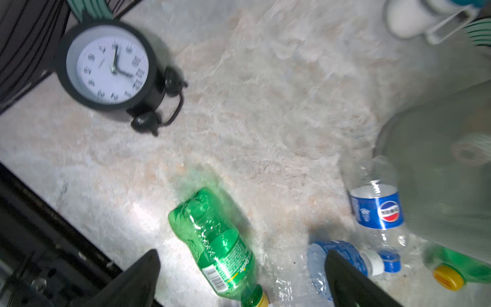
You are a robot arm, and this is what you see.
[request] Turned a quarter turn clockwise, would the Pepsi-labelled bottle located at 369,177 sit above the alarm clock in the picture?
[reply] no
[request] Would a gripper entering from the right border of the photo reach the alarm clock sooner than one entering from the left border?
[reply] no
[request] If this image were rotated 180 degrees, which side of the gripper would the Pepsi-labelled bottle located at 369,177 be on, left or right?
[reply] left
